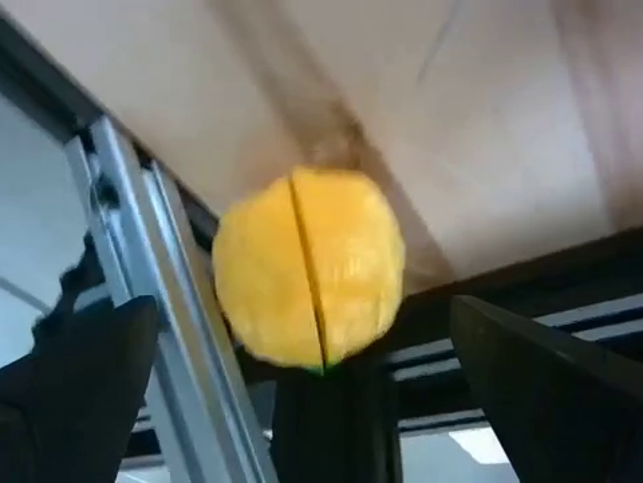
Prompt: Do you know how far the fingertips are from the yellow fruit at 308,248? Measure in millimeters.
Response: It measures 18 mm.

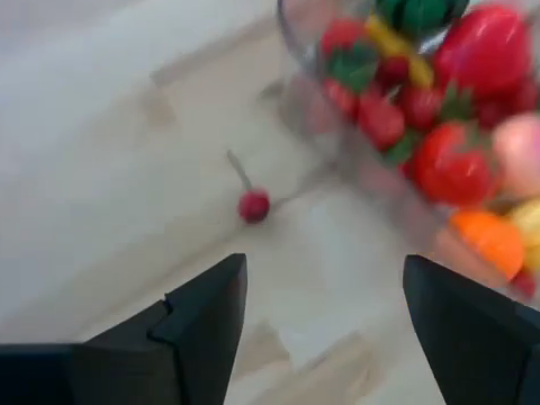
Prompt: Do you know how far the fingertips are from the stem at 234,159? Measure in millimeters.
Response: It measures 153 mm.

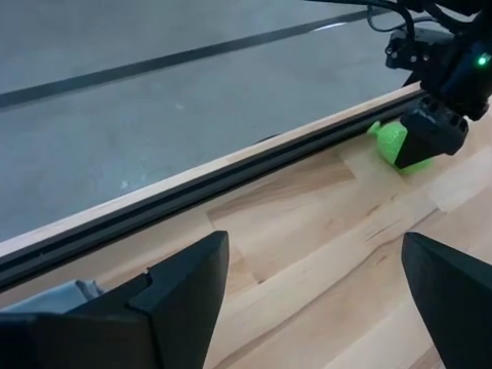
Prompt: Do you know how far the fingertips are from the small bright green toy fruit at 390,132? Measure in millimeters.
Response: It measures 313 mm.

